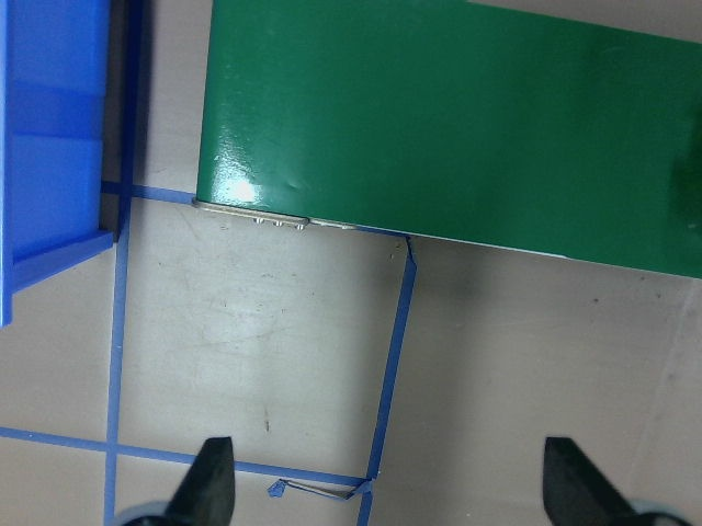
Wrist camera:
- side shift to align with the blue plastic bin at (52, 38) (cm): left by 19.9
- the blue plastic bin distance along gripper axis (cm): 17.1
